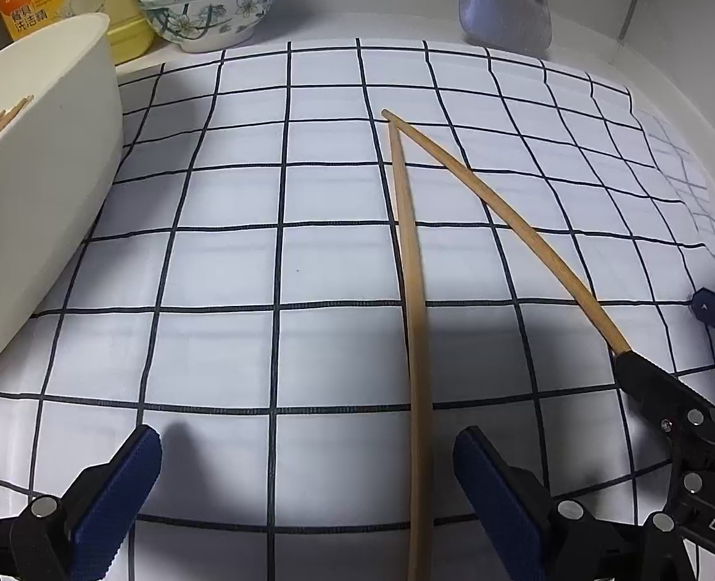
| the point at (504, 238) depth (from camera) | 162 mm |
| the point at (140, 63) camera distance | 259 mm |
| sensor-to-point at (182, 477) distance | 101 mm |
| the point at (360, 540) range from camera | 97 mm |
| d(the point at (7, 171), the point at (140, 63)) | 262 mm |
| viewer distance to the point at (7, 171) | 79 mm |
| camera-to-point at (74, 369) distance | 114 mm |
